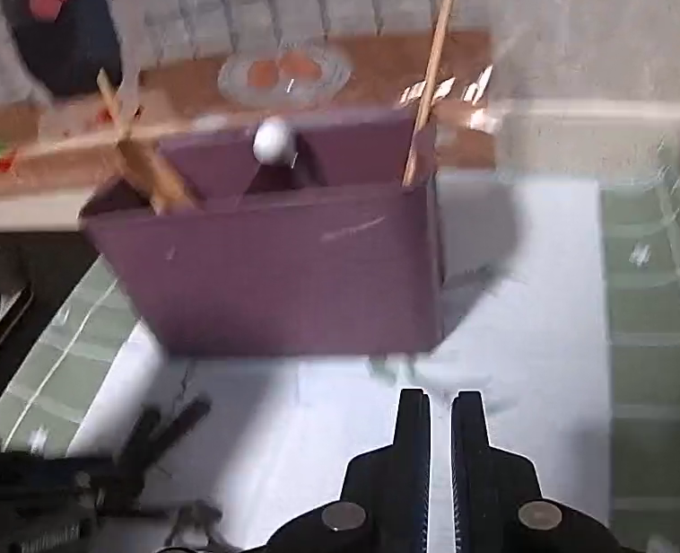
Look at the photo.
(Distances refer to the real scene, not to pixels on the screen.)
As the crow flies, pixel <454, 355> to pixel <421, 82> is 20.9 cm.
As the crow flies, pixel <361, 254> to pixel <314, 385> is 8.5 cm.
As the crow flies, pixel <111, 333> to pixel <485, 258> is 26.1 cm.
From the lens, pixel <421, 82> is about 38.6 cm away.
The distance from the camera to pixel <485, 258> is 34.0 cm.
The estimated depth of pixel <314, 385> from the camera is 29.6 cm.
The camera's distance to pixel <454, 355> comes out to 28.8 cm.
